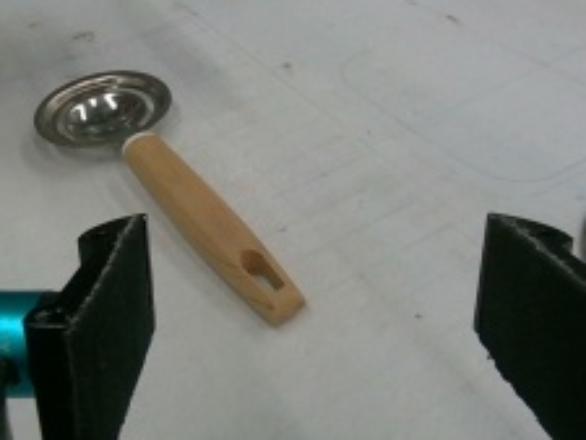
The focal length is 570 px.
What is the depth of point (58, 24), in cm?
42.2
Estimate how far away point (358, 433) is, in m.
0.178
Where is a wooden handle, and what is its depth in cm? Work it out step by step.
Position in the image: (207, 220)
Endpoints: (193, 243), (229, 209)
Span in pixels = √((229 − 193)² + (243 − 209)²) = 50 px
Physical span ≈ 2.0 cm
Depth = focal length × physical span / span in pixels = 570 × 2.0 / 50 = 22.8 cm
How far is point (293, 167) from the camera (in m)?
0.275
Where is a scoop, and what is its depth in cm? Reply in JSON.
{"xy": [102, 110], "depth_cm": 32.0}
